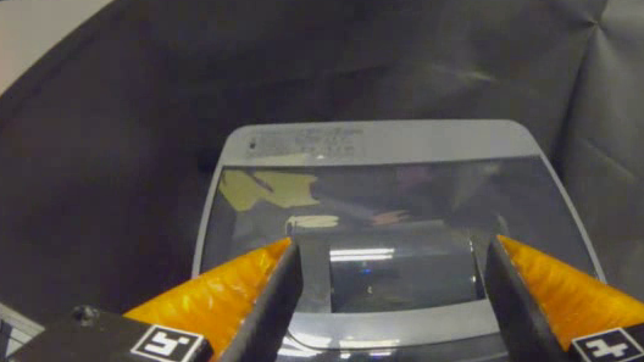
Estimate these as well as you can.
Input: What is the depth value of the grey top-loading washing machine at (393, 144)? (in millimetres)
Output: The grey top-loading washing machine at (393, 144) sits about 417 millimetres away.
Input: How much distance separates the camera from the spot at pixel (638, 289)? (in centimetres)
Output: It's about 57.5 centimetres away.
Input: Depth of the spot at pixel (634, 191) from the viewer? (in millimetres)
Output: Close to 564 millimetres.
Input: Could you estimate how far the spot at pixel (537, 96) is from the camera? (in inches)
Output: It's about 27.2 inches away.
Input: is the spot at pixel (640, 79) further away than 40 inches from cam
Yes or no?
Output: No.
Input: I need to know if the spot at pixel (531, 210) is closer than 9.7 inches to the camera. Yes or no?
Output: No.
